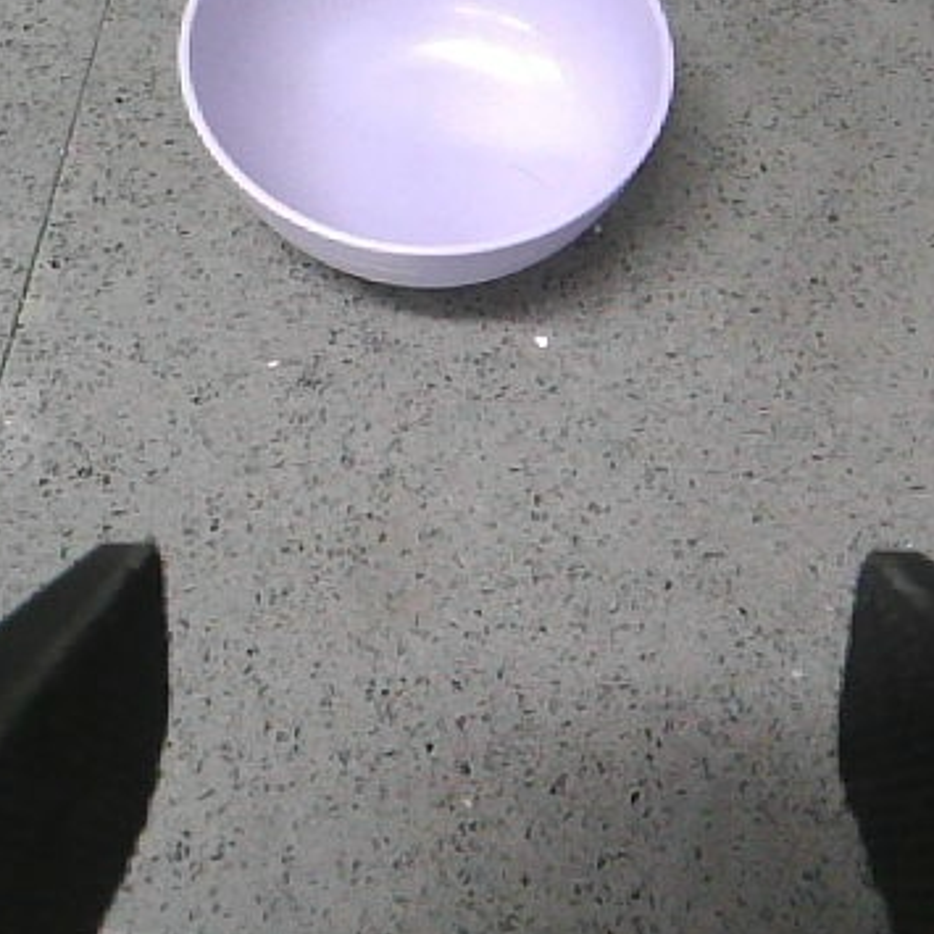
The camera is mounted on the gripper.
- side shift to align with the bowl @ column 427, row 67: 2.4 cm left
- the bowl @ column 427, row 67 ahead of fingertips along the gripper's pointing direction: 30.1 cm
